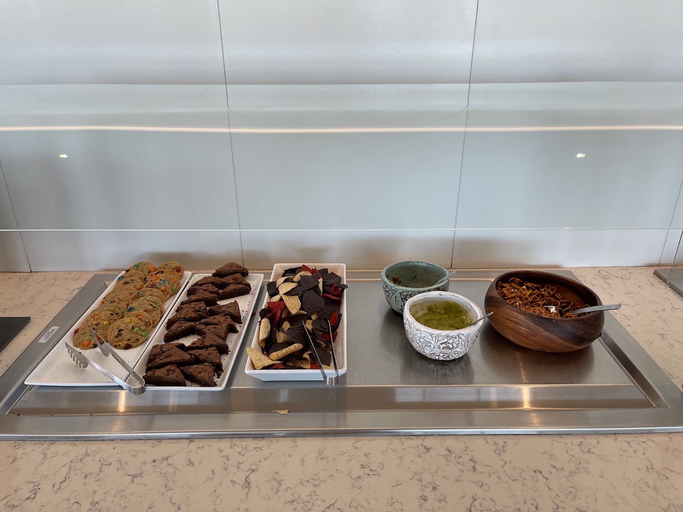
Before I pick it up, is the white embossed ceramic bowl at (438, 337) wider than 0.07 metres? yep
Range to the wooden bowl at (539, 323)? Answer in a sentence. The distance between the lens and the wooden bowl at (539, 323) is 1.21 metres.
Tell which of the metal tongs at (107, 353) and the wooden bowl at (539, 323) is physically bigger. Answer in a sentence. In the comparison of the wooden bowl at (539, 323) and the metal tongs at (107, 353), the larger is the wooden bowl.
